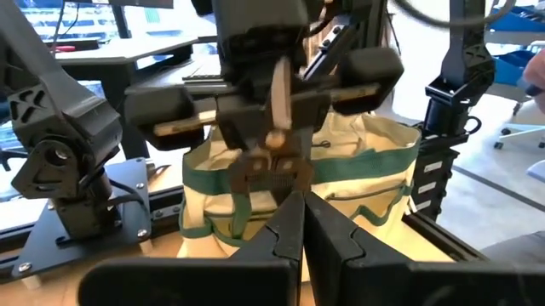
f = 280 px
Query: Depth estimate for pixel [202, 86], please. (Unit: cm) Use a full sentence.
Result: In this image, the depth of pixel [202, 86] is roughly 73.1 centimeters.
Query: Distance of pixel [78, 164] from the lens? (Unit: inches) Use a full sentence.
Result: In this image, the depth of pixel [78, 164] is roughly 10.1 inches.
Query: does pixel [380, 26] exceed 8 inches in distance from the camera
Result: Yes.
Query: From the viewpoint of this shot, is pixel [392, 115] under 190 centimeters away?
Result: No.
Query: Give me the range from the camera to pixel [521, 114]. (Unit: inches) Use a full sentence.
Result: The depth of pixel [521, 114] is 106.8 inches.
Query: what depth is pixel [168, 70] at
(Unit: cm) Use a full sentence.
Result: Pixel [168, 70] appears at a camera distance of 92.9 centimeters.
